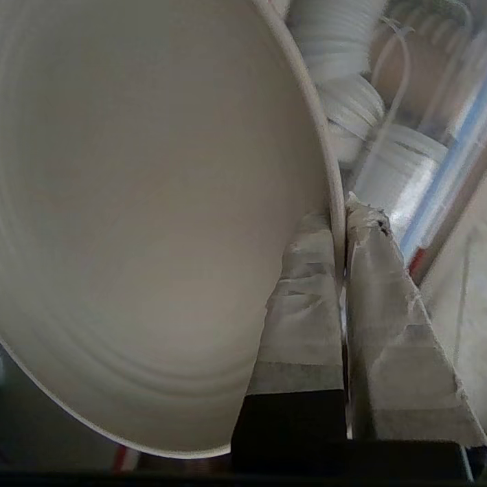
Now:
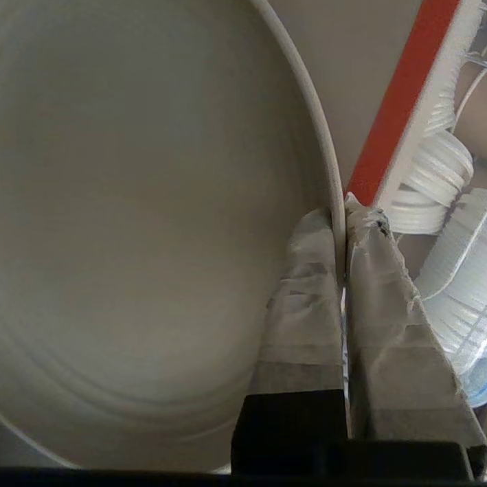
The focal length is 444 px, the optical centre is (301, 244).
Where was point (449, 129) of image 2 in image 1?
[364, 75]
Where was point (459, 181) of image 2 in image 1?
[371, 119]
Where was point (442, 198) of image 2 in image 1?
[358, 131]
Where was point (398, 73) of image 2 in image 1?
out of view
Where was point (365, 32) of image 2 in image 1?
out of view
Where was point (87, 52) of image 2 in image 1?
out of view
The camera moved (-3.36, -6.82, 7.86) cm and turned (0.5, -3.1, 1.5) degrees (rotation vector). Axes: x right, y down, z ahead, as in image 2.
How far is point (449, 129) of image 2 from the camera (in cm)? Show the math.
In image 1: (364, 75)
Lens distortion: small
Corrected for the turn = (364, 75) rotated by (-0.5, 3.1, -1.5) degrees = (384, 76)
Parallax in x = 384 − 449 = -65 px
Pixels from centre = 384 − 301 = 83 px
Depth = (focal length × move right − pixels from centre × move ahead) ÷ parallax = (444 × (-3.36) − 83 × 7.86) ÷ (-65) = (-1491.84 − 652.38) ÷ (-65) = -2144.22 ÷ (-65) = 33.0 cm
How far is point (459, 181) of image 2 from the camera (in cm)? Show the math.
In image 1: (371, 119)
Lens distortion: small
Corrected for the turn = (371, 119) rotated by (-0.5, 3.1, -1.5) degrees = (392, 120)
Parallax in x = 392 − 459 = -67 px
Pixels from centre = 392 − 301 = 91 px
Depth = (focal length × move right − pixels from centre × move ahead) ÷ parallax = (444 × (-3.36) − 91 × 7.86) ÷ (-67) = (-1491.84 − 715.26) ÷ (-67) = -2207.1 ÷ (-67) = 32.9 cm
